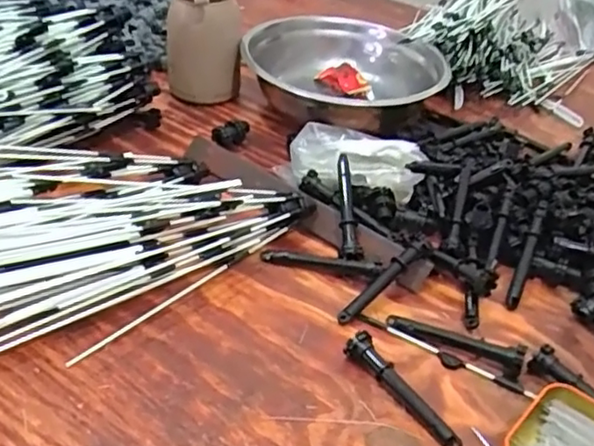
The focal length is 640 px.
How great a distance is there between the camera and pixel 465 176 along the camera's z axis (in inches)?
22.91

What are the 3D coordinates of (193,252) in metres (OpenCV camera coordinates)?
(-0.078, 0.022, 0.484)

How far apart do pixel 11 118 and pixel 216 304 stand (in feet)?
0.79

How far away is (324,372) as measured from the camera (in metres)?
0.43

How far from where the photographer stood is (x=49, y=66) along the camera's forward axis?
0.55 meters

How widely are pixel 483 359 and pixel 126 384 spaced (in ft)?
0.79

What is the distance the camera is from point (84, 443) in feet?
1.23

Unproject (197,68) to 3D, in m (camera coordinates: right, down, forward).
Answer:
(-0.110, -0.171, 0.716)

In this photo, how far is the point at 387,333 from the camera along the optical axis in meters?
0.46

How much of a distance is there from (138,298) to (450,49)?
526mm

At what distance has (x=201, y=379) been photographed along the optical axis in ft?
1.38

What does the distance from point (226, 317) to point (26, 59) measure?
0.29m

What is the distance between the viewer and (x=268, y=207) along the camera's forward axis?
52.0 centimetres

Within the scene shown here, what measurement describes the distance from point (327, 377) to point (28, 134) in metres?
0.34

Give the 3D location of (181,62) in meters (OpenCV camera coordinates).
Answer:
(-0.127, -0.176, 0.708)

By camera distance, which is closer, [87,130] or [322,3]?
[87,130]

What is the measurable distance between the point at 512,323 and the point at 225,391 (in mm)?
222

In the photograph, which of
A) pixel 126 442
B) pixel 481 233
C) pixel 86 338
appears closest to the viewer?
pixel 126 442

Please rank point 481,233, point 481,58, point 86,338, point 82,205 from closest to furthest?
1. point 86,338
2. point 82,205
3. point 481,233
4. point 481,58

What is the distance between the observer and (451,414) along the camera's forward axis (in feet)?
1.35

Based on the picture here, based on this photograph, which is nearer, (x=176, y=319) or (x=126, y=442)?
(x=126, y=442)

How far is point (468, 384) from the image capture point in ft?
1.42

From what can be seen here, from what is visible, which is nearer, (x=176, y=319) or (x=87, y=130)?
(x=176, y=319)
